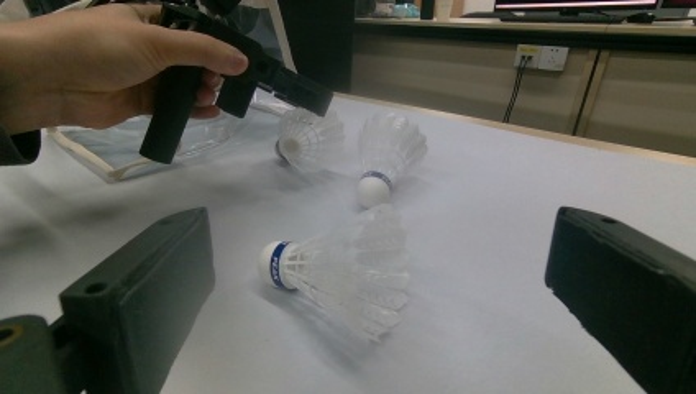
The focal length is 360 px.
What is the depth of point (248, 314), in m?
0.18
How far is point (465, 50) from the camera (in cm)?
145.4
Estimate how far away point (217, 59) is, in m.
0.23
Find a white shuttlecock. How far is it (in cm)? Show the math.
Pixel: (393, 140)
Edge pixels: (362, 160), (420, 162)
Size in the image = sqrt((420 - 362)**2 + (162 - 160)**2) = 58 px
Actual size ~ 5.0 cm
Distance from the camera = focal length * actual size / size in the image = 360 * 5.0 / 58 = 31.0 cm
